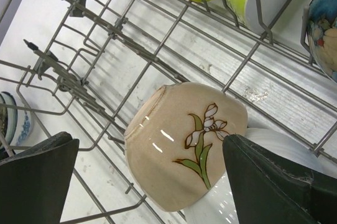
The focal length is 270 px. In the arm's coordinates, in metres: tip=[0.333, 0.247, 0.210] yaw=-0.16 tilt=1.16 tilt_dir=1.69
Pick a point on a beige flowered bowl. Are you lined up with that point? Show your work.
Beige flowered bowl: pixel (184, 143)
Spot straight below the gripper: (185, 143)
Gap right in the picture ≈ -0.001 m
Gap up in the picture ≈ 0.000 m
Picture right, in the arm's axes = (cos(yaw), sin(yaw)) = (cos(-0.16), sin(-0.16)) = (0.987, -0.159)
Picture up, in the arm's axes = (-sin(yaw), cos(yaw)) = (0.159, 0.987)
Move = gap right * picture right + gap up * picture up = -0.001 * (0.987, -0.159) + 0.000 * (0.159, 0.987) = (-0.001, 0.000) m
New position = tip + move = (0.333, 0.247) + (-0.001, 0.000) = (0.332, 0.247) m
Distance to move = sqrt((-0.001)^2 + 0.000^2) = 0.001 m
Lined up (within 0.02 m)? 0.001 < 0.02, so yes
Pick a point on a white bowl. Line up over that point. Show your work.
White bowl: pixel (228, 218)
Spot straight below the gripper: (185, 143)
Gap right in the picture ≈ 0.022 m
Gap up in the picture ≈ -0.050 m
Picture right, in the arm's axes = (cos(yaw), sin(yaw)) = (cos(-0.16), sin(-0.16)) = (0.987, -0.159)
Picture up, in the arm's axes = (-sin(yaw), cos(yaw)) = (0.159, 0.987)
Move = gap right * picture right + gap up * picture up = 0.022 * (0.987, -0.159) + (-0.050) * (0.159, 0.987) = (0.014, -0.053) m
New position = tip + move = (0.333, 0.247) + (0.014, -0.053) = (0.347, 0.194) m
Distance to move = sqrt(0.014^2 + (-0.053)^2) = 0.055 m
Lined up before moving (within 0.02 m)? 0.055 >= 0.02, so no
